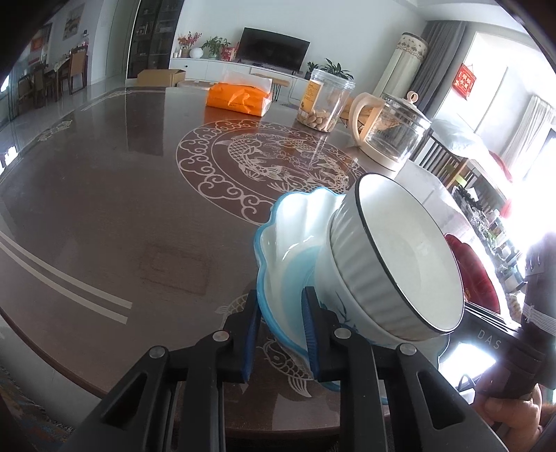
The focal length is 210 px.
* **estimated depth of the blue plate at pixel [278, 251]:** 136 mm
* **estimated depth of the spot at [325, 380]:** 64 mm
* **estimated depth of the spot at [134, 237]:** 171 mm
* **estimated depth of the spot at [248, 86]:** 409 mm
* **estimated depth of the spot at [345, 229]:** 98 mm
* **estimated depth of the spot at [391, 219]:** 144 mm
